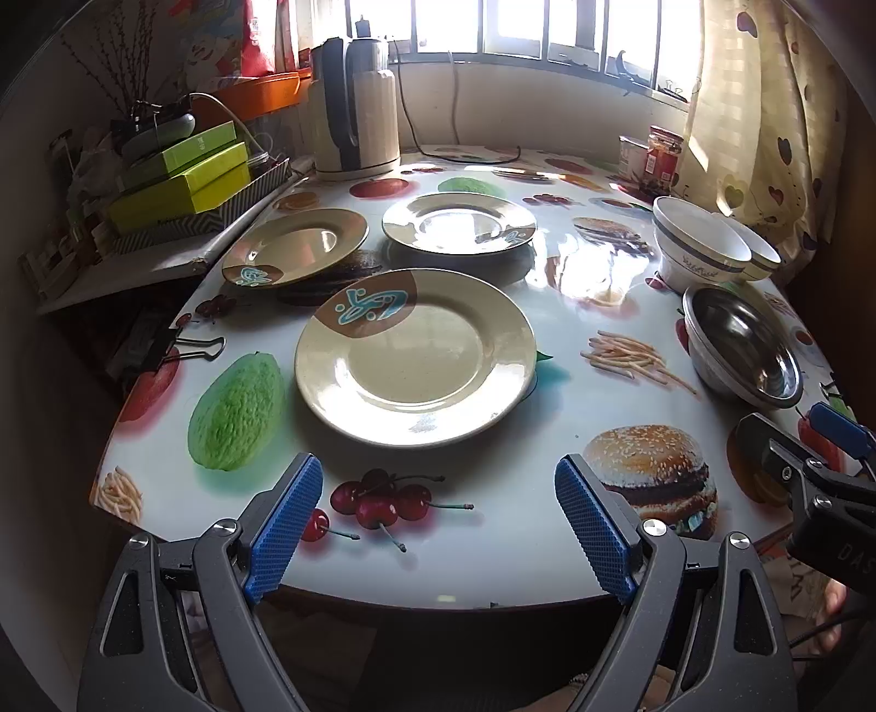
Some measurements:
Question: Before I do anything, I need to know how wide the shallow ceramic plate at x=411, y=357 is.
Answer: 0.14m

Question: What is the direct line distance between the shallow ceramic plate at x=411, y=357 and the grey metal dish at x=713, y=320?
Answer: 0.25m

